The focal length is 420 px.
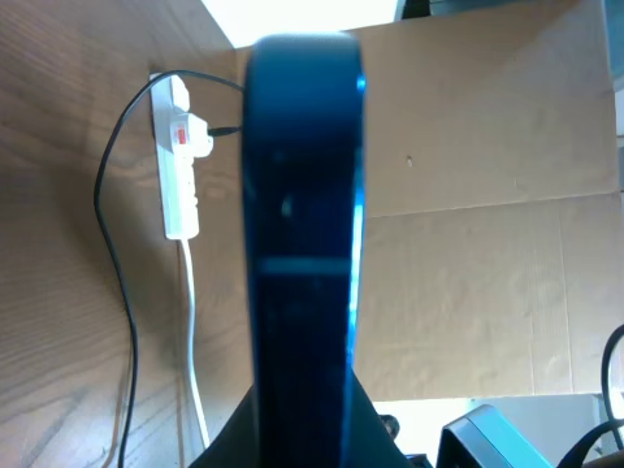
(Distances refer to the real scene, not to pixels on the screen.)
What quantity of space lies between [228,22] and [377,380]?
806 millimetres

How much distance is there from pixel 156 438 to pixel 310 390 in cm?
48.3

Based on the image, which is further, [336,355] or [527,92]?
[527,92]

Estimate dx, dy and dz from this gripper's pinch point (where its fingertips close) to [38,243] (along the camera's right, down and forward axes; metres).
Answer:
(-0.203, -0.027, 0.217)

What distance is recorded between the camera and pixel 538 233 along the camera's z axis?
863 mm

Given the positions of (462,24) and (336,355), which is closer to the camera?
(336,355)

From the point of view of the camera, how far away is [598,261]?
0.847 m

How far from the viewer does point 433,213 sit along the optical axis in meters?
0.894

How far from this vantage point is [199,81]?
2.282 ft

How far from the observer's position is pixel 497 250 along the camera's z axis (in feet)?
2.884

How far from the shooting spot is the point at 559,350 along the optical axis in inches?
34.44

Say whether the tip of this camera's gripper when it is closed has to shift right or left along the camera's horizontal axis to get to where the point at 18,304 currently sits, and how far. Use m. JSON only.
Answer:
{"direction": "left", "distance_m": 0.202}

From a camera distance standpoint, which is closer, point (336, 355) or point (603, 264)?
point (336, 355)

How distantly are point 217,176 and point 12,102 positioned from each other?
0.465 metres

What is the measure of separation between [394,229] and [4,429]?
0.754 m

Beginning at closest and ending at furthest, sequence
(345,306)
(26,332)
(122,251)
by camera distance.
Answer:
(345,306) → (26,332) → (122,251)

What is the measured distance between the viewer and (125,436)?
399 millimetres

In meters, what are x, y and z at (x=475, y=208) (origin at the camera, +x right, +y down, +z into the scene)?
(0.340, -0.053, 0.880)

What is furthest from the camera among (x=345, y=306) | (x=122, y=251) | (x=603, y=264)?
(x=603, y=264)

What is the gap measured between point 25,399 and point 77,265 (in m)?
0.111

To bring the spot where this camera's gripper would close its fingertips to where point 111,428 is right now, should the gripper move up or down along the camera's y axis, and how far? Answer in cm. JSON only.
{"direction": "down", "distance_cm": 14.3}

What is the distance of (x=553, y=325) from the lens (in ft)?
2.863

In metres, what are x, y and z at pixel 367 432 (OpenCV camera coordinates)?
(0.008, 0.030, 0.064)

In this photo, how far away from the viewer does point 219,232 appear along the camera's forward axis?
0.745 meters

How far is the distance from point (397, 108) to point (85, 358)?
2.465ft

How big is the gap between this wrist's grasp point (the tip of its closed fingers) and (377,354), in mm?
878

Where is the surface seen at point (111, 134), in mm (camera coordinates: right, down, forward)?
(-202, -100, 424)
